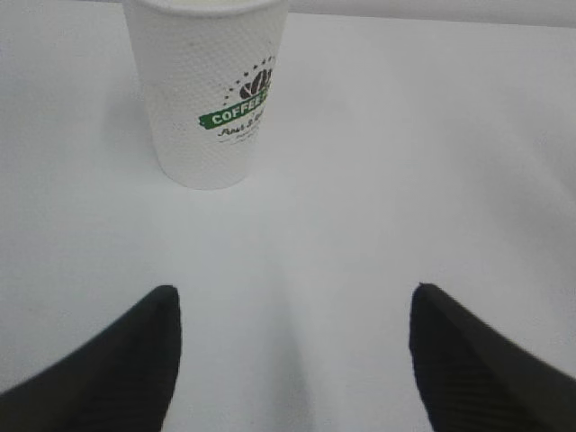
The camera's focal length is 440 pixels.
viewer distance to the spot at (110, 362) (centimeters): 8
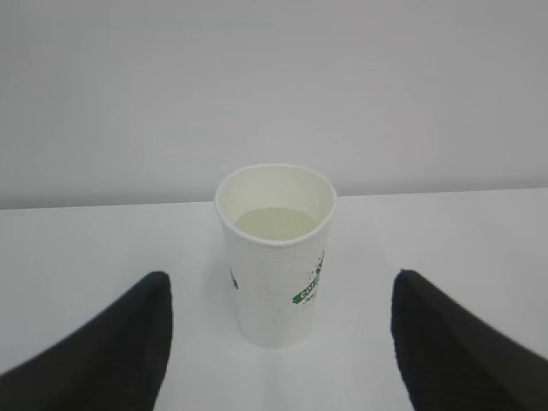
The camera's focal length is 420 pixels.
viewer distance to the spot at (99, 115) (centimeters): 42
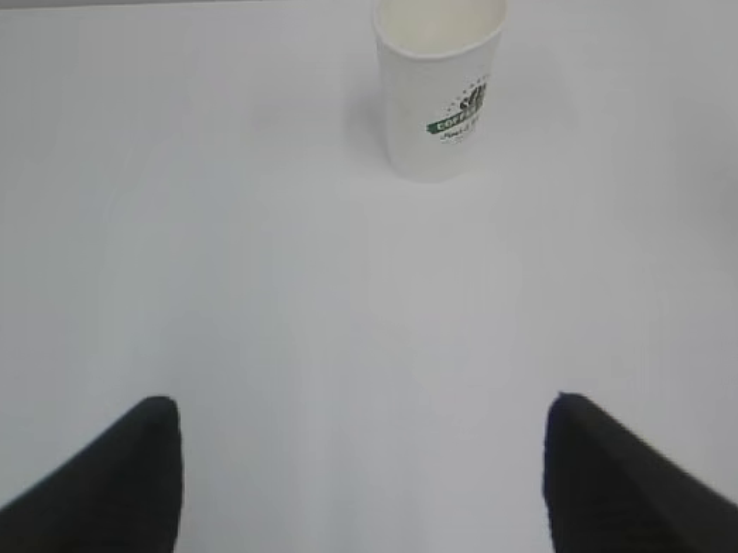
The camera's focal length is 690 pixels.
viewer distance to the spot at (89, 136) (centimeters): 52
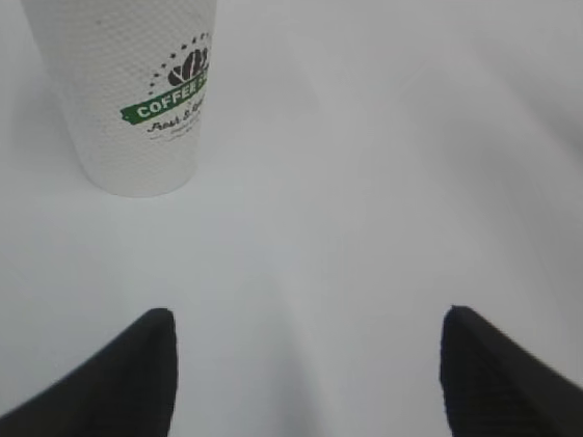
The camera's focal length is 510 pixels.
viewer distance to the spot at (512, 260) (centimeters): 26
